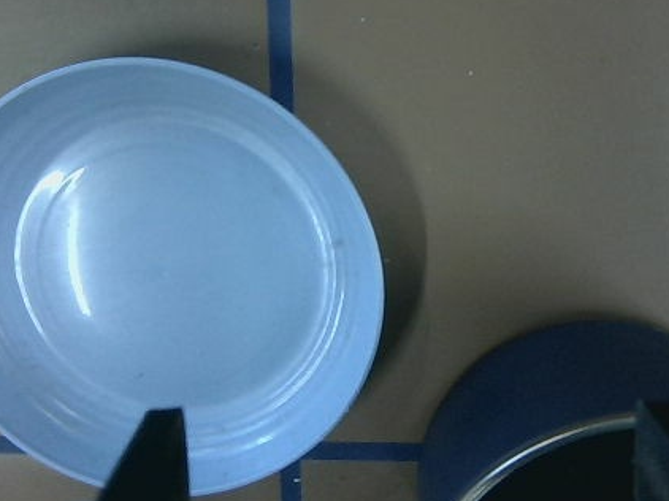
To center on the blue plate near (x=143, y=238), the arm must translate left.
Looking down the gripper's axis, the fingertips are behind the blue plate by 6.7 in.
